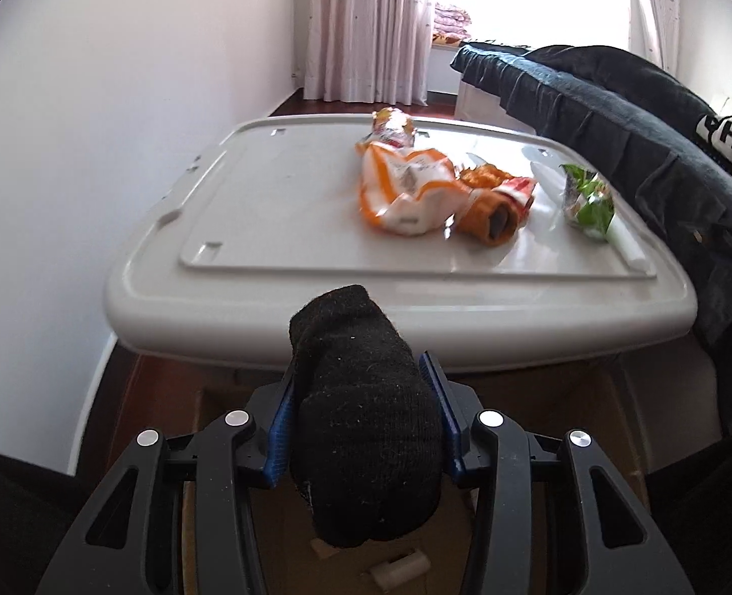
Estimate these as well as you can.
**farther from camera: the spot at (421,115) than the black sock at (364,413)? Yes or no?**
Yes

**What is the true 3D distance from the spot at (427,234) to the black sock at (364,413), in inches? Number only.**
8.2

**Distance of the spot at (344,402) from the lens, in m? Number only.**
0.077

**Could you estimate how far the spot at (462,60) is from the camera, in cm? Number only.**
106.0

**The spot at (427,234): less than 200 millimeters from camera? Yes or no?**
No

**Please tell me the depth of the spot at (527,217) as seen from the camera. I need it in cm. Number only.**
29.2

